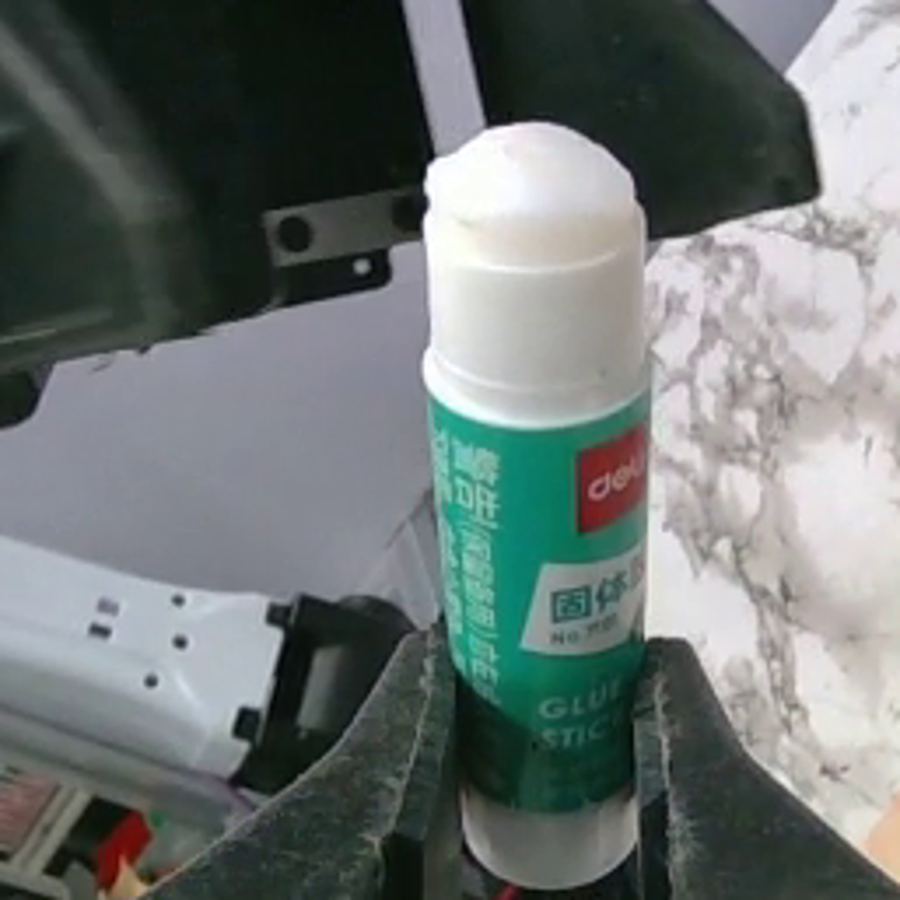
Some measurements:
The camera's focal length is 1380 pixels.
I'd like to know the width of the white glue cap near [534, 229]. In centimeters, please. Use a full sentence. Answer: Measured across, the white glue cap near [534, 229] comes to 1.6 centimeters.
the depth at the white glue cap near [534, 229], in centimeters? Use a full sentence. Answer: The estimated depth of the white glue cap near [534, 229] from the camera is 10.0 centimeters.
